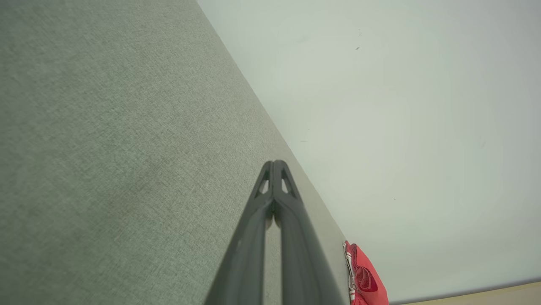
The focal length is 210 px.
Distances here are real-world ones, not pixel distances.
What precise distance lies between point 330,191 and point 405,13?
56.2cm

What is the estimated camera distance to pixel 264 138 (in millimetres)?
413

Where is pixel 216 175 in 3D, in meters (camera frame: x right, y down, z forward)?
(-0.063, 0.017, 0.234)

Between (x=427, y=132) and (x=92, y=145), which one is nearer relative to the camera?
(x=92, y=145)

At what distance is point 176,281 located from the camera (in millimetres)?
158

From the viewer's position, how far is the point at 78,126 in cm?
13.5

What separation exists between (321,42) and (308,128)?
236mm

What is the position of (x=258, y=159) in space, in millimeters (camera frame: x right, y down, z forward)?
(-21, -4, 347)

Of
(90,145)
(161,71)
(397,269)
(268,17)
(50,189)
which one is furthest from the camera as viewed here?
(397,269)

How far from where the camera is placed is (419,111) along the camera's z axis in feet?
1.90

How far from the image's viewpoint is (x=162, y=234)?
161 mm

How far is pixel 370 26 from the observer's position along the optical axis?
1.575ft

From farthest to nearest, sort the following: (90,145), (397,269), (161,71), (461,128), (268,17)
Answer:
1. (397,269)
2. (461,128)
3. (268,17)
4. (161,71)
5. (90,145)

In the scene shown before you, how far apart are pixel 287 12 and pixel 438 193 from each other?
0.79m

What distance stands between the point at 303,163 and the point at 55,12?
64.2cm

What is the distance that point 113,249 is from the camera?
131 millimetres

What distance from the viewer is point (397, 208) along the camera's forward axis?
0.79 m

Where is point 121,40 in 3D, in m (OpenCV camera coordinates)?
(-0.146, -0.117, 0.190)

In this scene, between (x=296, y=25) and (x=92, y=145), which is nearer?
(x=92, y=145)

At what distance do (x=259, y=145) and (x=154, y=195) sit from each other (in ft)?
0.75

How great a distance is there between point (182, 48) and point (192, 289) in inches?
11.80

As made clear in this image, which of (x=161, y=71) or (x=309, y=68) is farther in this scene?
(x=309, y=68)

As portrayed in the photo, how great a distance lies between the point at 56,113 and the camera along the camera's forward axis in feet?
0.41
